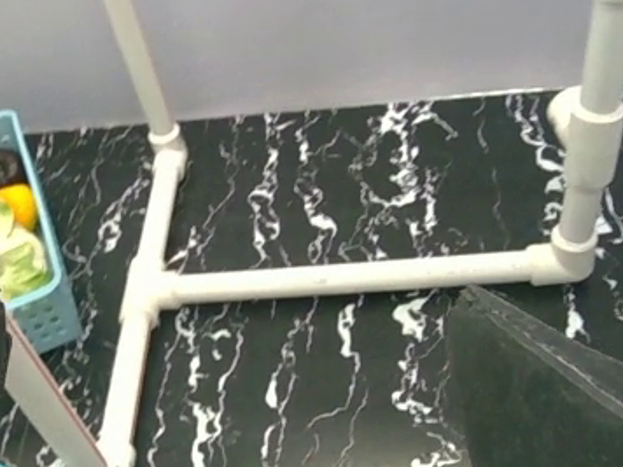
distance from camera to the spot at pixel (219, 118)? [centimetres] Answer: 87.0
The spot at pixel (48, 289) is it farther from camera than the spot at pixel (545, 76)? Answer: no
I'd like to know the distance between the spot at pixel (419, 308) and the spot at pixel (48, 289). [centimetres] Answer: 30.8
